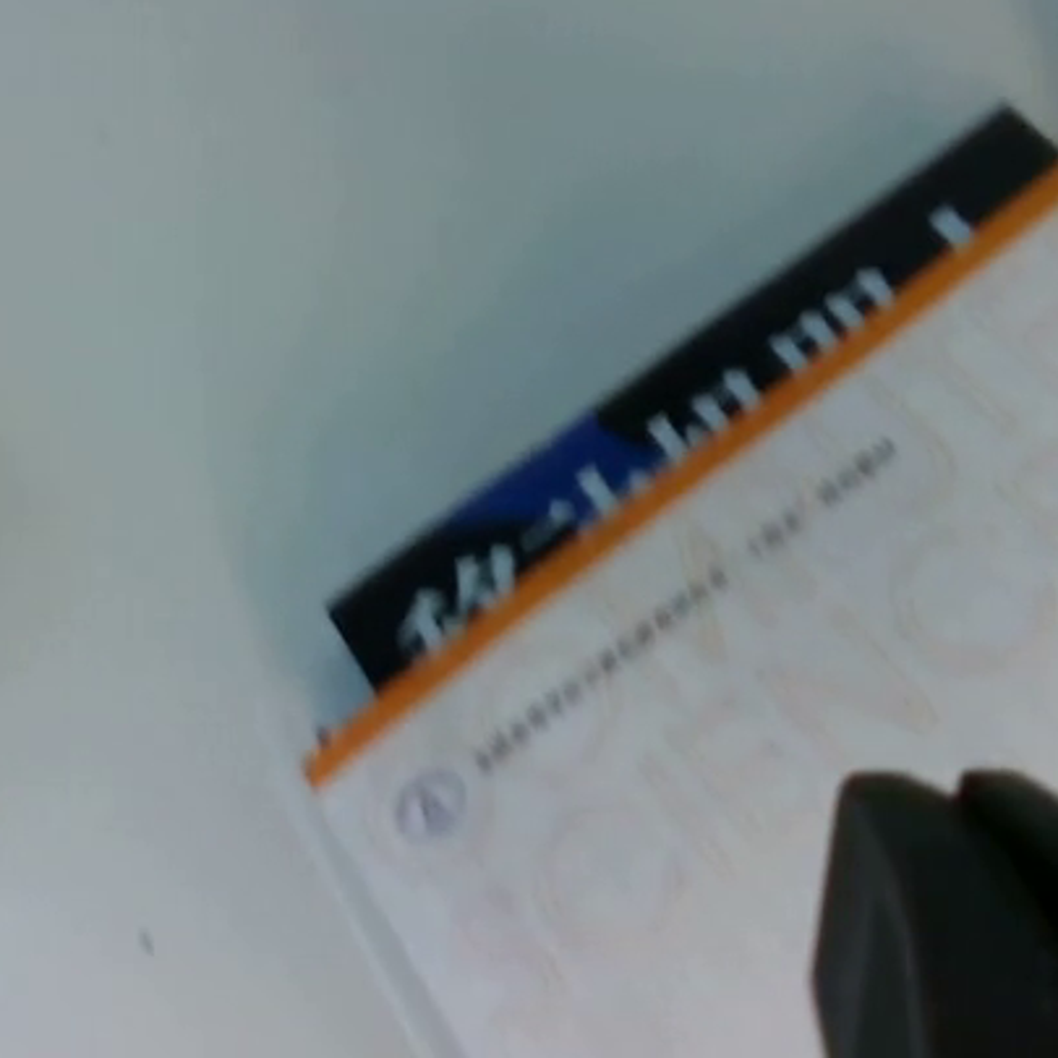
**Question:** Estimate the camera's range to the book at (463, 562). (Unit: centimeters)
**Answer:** 33.4 cm from the camera.

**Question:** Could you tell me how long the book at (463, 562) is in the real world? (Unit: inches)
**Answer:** Estimated 6.8 in.

